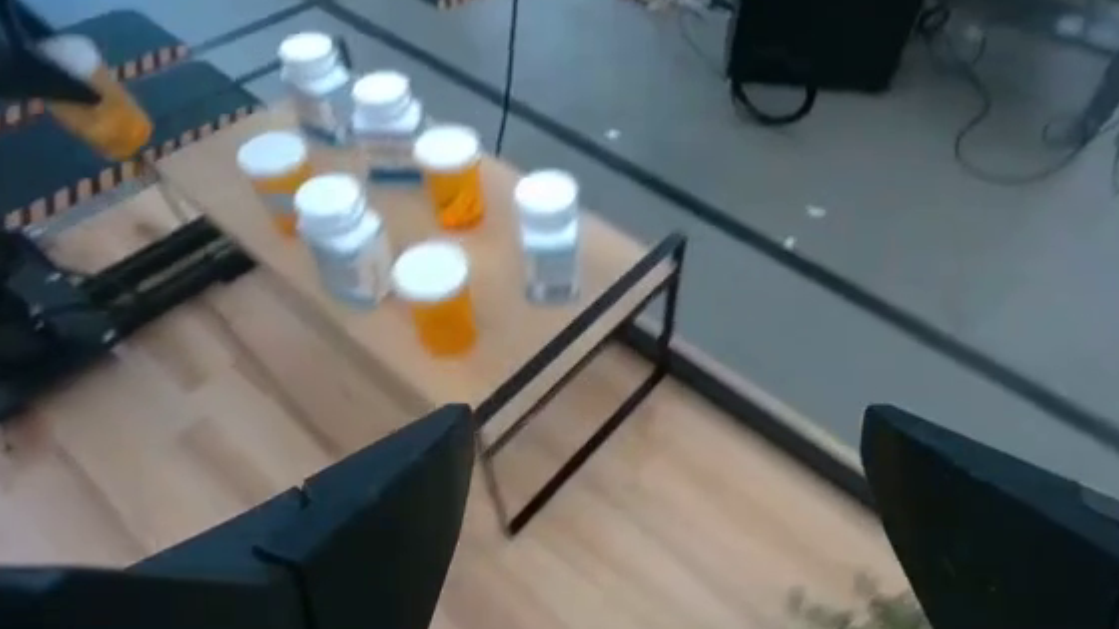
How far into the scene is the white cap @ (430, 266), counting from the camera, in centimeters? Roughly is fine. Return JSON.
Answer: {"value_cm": 39}
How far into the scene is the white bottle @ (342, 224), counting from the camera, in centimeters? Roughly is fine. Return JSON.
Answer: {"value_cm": 40}
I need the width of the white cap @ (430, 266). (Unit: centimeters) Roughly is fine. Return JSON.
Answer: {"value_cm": 5}
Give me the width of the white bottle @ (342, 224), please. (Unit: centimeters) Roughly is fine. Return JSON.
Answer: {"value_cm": 5}
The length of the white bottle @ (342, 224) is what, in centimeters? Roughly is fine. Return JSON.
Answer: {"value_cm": 9}
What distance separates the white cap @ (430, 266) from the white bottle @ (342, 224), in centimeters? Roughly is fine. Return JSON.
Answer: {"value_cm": 6}
